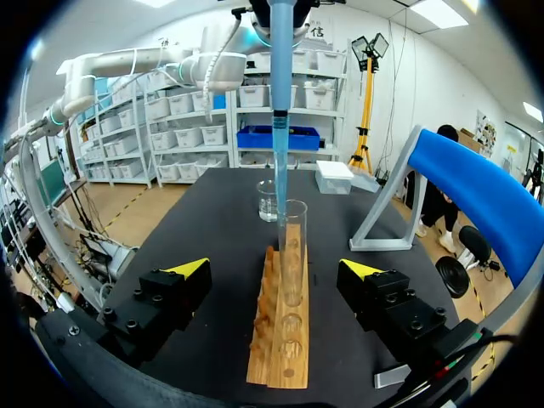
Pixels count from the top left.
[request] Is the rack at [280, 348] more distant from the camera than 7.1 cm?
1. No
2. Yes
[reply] 2.
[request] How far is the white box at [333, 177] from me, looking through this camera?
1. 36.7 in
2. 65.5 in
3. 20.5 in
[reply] 3.
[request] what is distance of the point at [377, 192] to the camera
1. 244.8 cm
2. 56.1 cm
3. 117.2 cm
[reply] 2.
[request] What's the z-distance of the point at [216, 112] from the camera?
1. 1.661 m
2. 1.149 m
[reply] 1.
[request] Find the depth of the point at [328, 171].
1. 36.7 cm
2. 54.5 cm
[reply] 2.
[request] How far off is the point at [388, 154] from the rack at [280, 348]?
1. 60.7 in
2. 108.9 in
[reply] 2.
